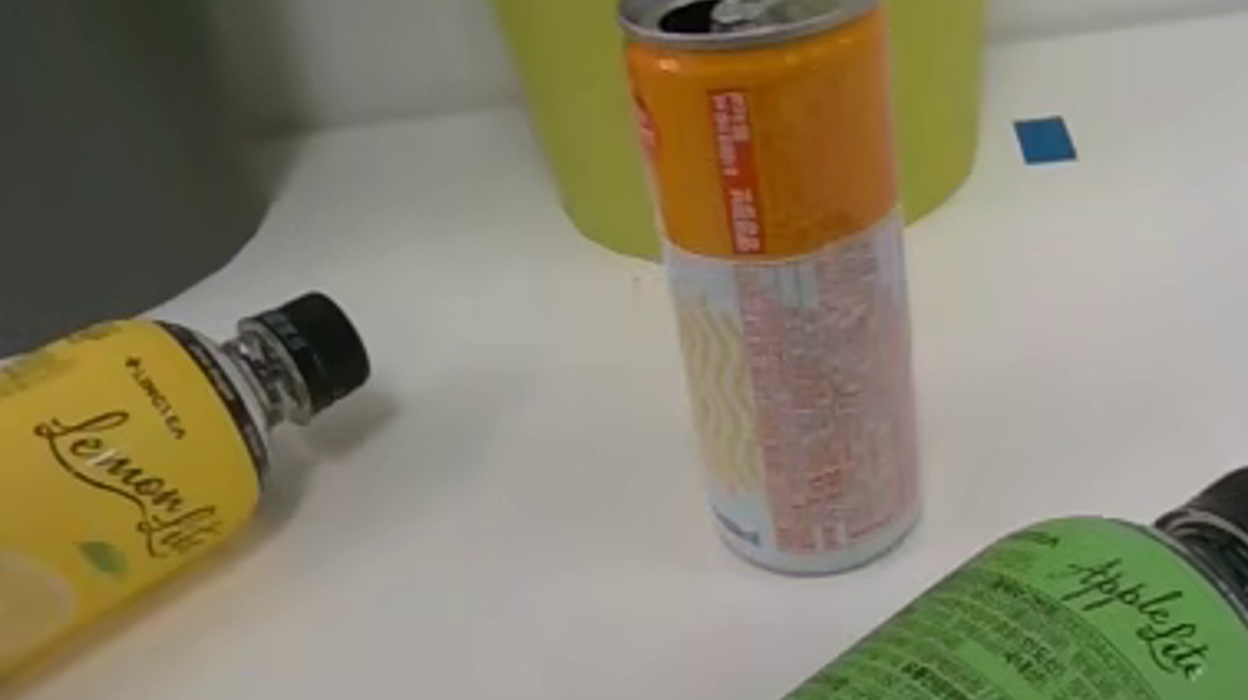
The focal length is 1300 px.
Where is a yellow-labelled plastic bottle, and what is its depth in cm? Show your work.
Pixel: (107, 480)
Edge pixels: (71, 336), (207, 555)
Apparent span = √((207 - 71)² + (555 - 336)²) = 258 px
Physical span ≈ 6.2 cm
Distance from the camera = focal length × physical span / apparent span = 1300 × 6.2 / 258 = 31.2 cm
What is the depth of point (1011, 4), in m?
0.562
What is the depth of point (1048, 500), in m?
0.320
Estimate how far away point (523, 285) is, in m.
0.442
